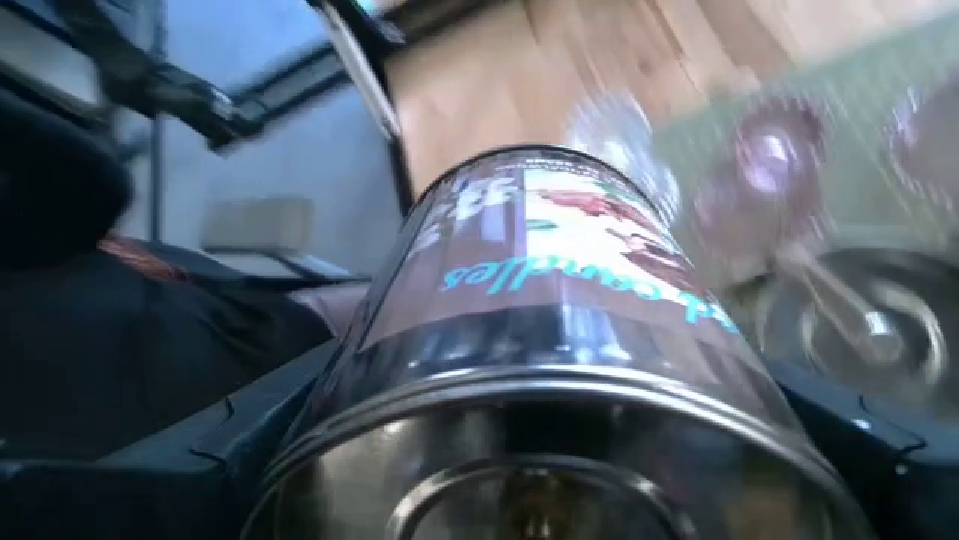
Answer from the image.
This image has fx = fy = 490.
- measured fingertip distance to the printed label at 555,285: 4.1 centimeters
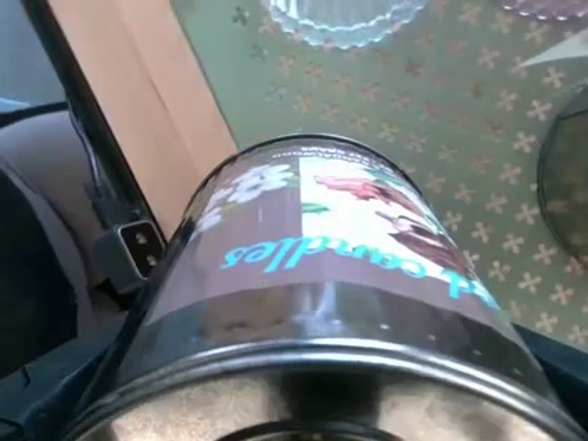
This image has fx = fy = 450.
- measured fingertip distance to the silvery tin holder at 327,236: 3.9 centimeters
